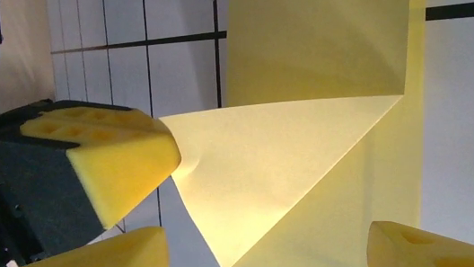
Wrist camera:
how far to the paper at (356, 153) from the fingertips
Measure in cm. Answer: Estimated at 5.8 centimeters.
